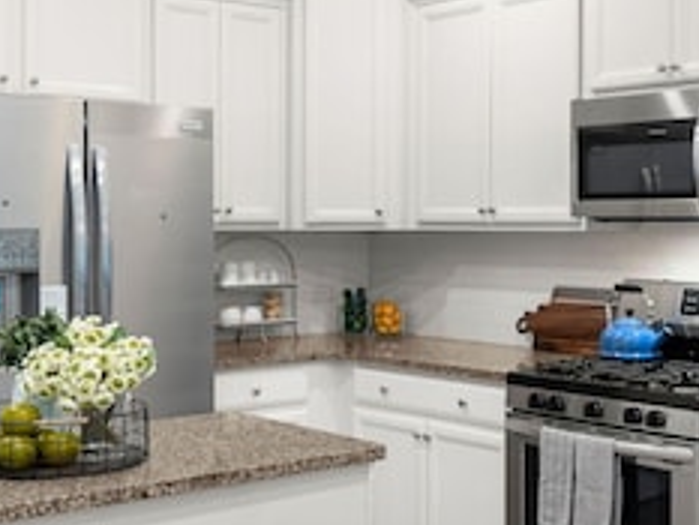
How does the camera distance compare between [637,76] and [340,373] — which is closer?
[637,76]

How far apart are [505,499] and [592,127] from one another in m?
1.28

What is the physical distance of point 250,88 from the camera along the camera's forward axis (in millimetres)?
4875

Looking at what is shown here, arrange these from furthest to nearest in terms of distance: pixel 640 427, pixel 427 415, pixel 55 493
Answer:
pixel 427 415, pixel 640 427, pixel 55 493

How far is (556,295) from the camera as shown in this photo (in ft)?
15.0

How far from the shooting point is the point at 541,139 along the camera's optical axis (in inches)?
172

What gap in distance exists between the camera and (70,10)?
171 inches

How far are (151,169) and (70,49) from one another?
65 cm

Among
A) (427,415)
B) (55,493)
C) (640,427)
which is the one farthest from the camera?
(427,415)

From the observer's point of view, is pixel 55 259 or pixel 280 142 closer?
pixel 55 259

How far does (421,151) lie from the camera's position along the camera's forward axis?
191 inches

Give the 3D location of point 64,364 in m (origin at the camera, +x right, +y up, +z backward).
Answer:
(-0.53, -0.19, -2.35)

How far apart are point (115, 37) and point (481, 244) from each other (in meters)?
1.70

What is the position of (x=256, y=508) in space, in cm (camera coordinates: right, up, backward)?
(-18, -48, -243)

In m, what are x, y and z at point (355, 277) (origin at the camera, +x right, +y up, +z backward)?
(0.03, -0.07, -5.57)

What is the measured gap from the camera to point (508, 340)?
4.98 metres

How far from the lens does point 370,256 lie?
5617 millimetres

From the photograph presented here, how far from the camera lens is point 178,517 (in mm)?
2335

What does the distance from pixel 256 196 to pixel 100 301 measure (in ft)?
3.90

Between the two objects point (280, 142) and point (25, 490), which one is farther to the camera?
point (280, 142)

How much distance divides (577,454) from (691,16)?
1424 millimetres

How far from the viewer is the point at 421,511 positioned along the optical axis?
14.4ft

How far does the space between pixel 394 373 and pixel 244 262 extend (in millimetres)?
992
